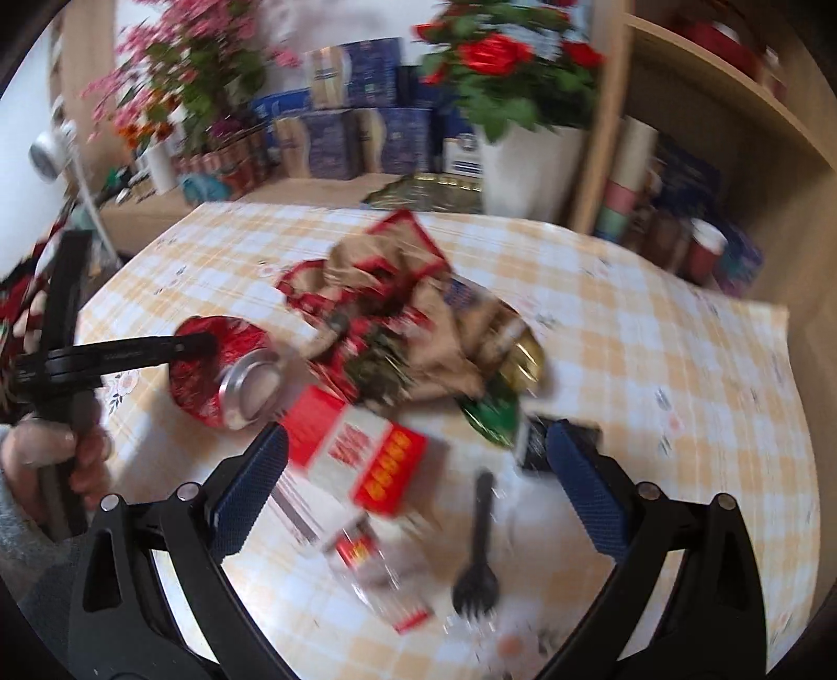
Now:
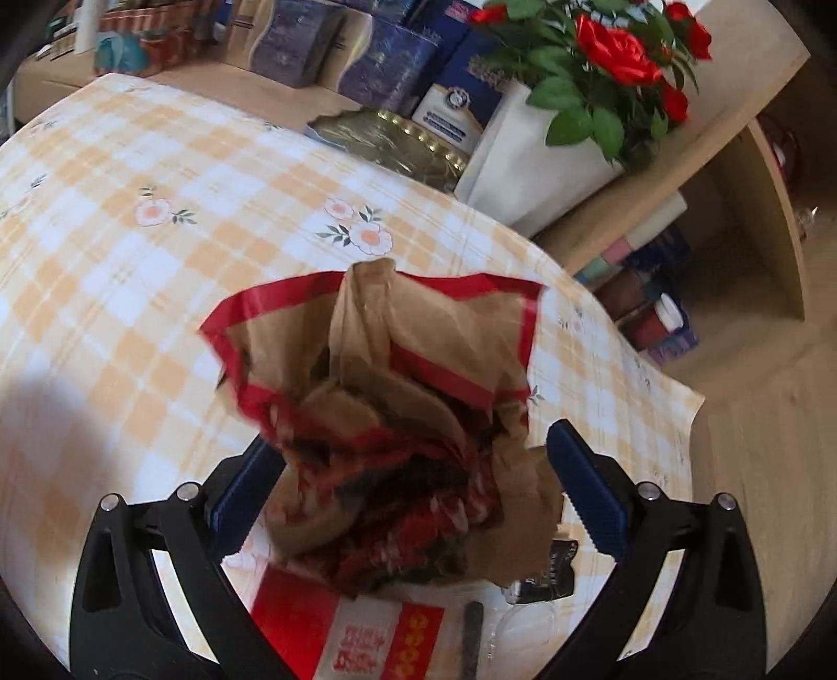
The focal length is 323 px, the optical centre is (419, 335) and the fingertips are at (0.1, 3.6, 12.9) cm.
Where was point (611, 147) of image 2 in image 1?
[529, 120]
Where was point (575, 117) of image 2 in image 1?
[490, 115]
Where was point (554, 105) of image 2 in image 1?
[479, 115]
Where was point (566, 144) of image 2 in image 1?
[501, 136]
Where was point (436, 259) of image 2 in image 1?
[458, 254]
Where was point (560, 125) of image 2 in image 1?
[488, 126]
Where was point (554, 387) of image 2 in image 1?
[573, 315]
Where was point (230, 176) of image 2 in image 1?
[313, 243]
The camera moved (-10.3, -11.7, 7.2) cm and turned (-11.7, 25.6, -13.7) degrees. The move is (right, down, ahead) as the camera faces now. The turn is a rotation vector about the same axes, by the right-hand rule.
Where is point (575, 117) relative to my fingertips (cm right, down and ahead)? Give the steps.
Match in image 1: (490, 115)
Lens distortion: large, but it mostly cancels out here
Corrected for the turn = (490, 115) rotated by (11.7, -25.6, 13.7) degrees = (410, 23)
Disparity in x = 410 - 575 = -165 px
Pixels from centre = 410 - 419 = -9 px
Depth = (focal length * move right - pixels from centre * move ahead) / disparity = (323 * (-10.3) - (-9) * 7.2) / (-165) = (-3326.9 - (-64.8)) / (-165) = -3262.1 / (-165) = 19.8 cm
Right of the camera ~ 12.9 cm
Down from the camera ~ -18.0 cm
From the fingertips = (right, down, depth) - fingertips = (12.9, -18.0, 19.8) - (0.1, 3.6, 12.9) = (12.8, -21.6, 6.9) cm
Would closing now pinch that exact spot? no
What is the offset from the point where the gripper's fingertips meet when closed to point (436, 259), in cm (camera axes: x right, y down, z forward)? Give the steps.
Match in image 1: (458, 254)
Lens distortion: small
Corrected for the turn = (458, 254) rotated by (11.7, -25.6, 13.7) degrees = (338, 169)
Disparity in x = 338 - 436 = -98 px
Pixels from centre = 338 - 419 = -81 px
Depth = (focal length * move right - pixels from centre * move ahead) / disparity = (323 * (-10.3) - (-81) * 7.2) / (-98) = (-3326.9 - (-583.2)) / (-98) = -2743.7 / (-98) = 28.0 cm
Right of the camera = (x - centre x) * depth / focal length = (436 - 419) * 28.0 / 323 = 1.5 cm
Down from the camera = (y - centre y) * depth / focal length = (259 - 335) * 28.0 / 323 = -6.6 cm
From the fingertips = (right, down, depth) - fingertips = (1.5, -6.6, 28.0) - (0.1, 3.6, 12.9) = (1.4, -10.2, 15.1) cm
Would closing now pinch that exact spot? no
